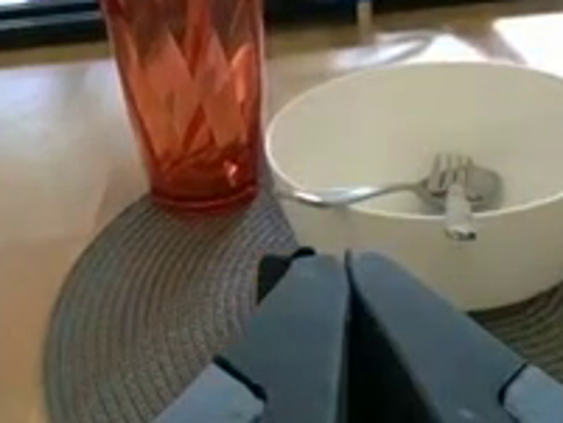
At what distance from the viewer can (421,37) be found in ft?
2.267

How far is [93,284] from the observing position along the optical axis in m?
0.431

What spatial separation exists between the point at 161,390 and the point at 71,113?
0.320 meters

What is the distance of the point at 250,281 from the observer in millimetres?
418

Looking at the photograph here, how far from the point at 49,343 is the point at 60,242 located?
9.0cm

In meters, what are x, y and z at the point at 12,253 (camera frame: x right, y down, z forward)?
(-0.139, 0.021, 0.467)

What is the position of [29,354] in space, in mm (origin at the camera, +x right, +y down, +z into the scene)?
(-108, 60, 390)

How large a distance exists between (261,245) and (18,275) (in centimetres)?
12.1

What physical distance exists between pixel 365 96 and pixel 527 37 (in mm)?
272

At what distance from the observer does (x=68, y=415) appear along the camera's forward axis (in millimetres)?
351

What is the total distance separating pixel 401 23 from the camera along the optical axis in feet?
2.391

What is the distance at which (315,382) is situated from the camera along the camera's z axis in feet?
0.236

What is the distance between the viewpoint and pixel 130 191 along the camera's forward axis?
1.685 feet

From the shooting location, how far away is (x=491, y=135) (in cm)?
46.1

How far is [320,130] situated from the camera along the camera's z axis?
0.436m

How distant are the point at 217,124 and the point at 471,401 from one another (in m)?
0.400

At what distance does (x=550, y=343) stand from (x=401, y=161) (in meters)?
0.135

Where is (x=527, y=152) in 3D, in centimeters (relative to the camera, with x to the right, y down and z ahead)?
(12.1, -3.0, 45.0)
